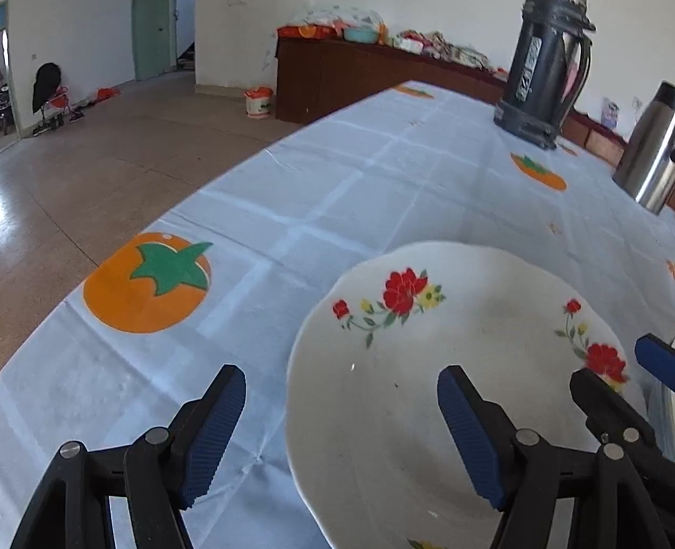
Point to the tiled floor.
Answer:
(44, 183)

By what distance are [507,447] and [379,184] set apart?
0.756 ft

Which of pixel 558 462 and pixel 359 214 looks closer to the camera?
pixel 558 462

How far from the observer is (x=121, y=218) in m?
1.448

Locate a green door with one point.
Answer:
(150,24)

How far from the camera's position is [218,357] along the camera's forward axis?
0.139 m

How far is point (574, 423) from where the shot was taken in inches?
4.66

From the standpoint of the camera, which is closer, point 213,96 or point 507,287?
point 507,287

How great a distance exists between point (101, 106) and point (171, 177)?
305.1 cm

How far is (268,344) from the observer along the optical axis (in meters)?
0.147

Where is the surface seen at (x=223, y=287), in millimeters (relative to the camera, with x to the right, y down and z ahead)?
(-61, 7, 169)

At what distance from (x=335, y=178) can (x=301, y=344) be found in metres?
0.182

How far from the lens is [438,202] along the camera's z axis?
0.829 ft

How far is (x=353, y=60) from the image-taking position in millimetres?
1952

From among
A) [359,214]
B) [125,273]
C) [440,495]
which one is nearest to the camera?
[440,495]

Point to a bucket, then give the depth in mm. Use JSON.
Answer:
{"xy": [259, 102], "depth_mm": 2544}

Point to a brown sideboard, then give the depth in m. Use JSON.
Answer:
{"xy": [363, 72], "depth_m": 1.979}

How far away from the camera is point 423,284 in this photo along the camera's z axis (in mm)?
157

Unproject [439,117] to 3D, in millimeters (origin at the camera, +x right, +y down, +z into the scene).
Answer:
(157, -243, 447)

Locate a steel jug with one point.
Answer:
(655,154)

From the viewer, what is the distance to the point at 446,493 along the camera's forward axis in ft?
0.329

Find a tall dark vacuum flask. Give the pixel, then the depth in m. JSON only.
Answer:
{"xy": [546, 60], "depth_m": 0.361}
